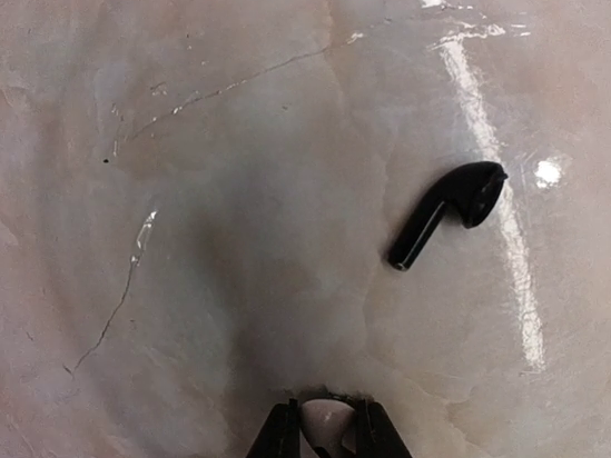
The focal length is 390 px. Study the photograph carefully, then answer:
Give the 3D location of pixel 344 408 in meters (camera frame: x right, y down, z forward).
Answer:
(0.009, 0.045, 0.091)

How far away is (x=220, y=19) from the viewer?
8.7cm

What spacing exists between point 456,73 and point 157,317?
98 millimetres

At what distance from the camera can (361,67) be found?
0.278 ft

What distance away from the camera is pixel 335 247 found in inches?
3.58

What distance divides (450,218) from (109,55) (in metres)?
0.10

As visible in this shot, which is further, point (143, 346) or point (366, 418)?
point (143, 346)

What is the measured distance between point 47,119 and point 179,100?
47mm

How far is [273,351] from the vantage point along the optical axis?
9.7 centimetres

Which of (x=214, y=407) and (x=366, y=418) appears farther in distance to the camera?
(x=214, y=407)

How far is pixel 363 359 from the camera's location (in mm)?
94

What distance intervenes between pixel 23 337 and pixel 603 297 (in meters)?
0.18

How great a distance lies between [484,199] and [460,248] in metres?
0.01

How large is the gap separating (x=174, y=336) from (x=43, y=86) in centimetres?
8.6

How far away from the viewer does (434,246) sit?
0.288 ft

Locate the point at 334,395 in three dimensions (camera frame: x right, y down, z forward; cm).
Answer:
(0.7, 4.3, 9.6)

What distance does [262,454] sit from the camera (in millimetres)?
69

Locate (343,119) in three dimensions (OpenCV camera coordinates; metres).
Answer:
(0.009, -0.025, 0.087)

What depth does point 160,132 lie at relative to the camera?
93mm

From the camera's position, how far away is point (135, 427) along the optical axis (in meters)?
0.11
